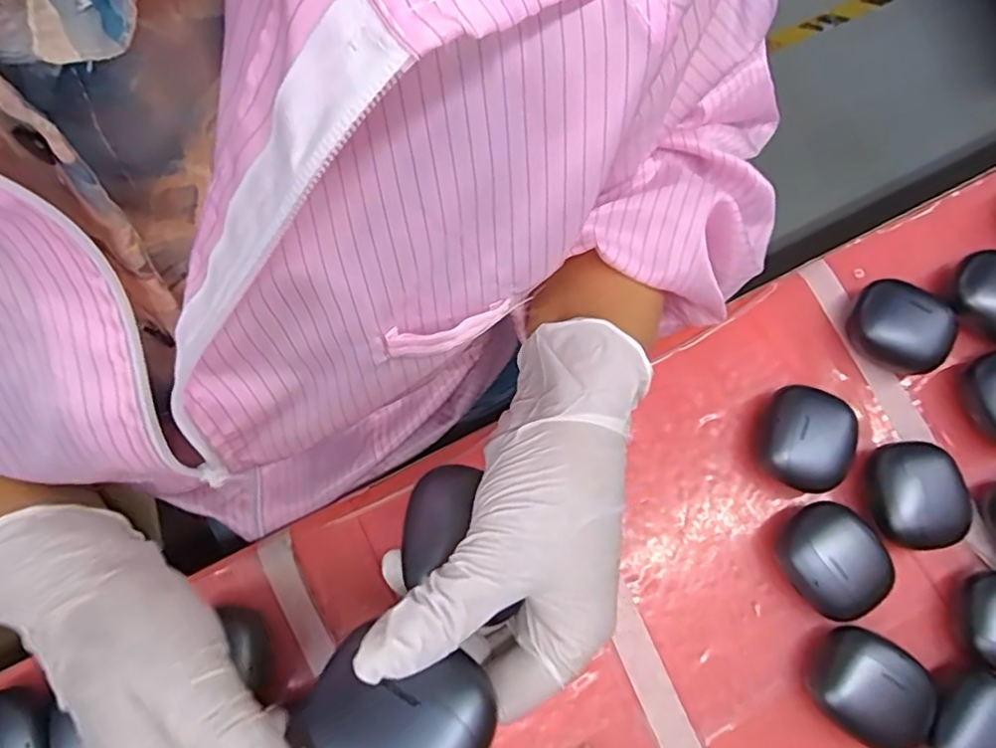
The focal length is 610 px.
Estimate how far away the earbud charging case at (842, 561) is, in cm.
32.8
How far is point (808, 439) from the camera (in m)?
0.330
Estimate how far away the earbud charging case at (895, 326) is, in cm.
36.7
